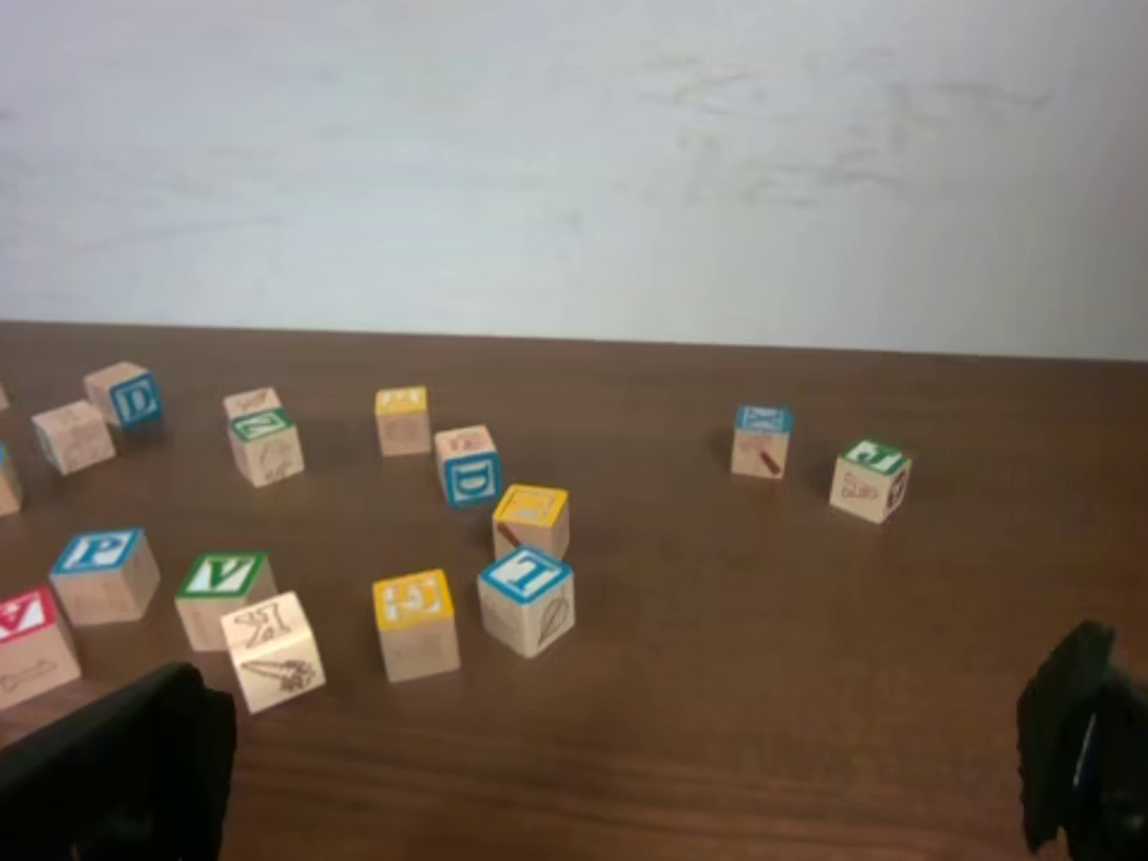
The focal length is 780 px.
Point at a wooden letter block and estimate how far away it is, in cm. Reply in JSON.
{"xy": [273, 654], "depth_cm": 30.4}
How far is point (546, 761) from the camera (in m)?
0.291
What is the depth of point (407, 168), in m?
0.597
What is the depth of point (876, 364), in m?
0.605
